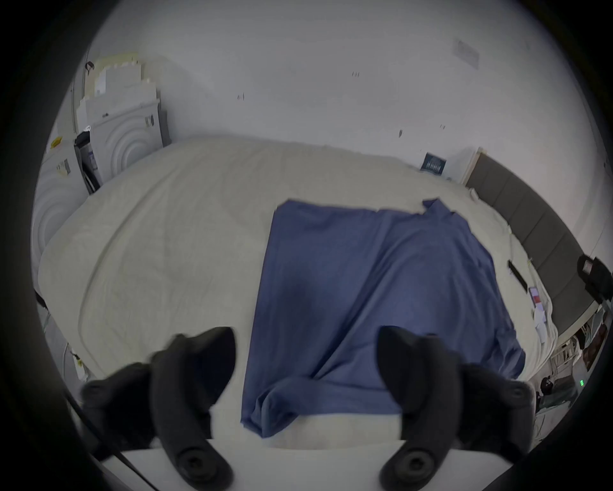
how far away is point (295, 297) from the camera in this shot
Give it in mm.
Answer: The depth is 260 millimeters.
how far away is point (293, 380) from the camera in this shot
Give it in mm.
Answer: The depth is 171 millimeters.
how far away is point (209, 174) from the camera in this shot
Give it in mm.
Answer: The depth is 497 millimeters.
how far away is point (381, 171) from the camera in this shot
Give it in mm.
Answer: The depth is 706 millimeters.
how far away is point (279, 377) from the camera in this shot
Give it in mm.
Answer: The depth is 180 millimeters.
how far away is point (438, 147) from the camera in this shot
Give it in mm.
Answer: The depth is 864 millimeters.
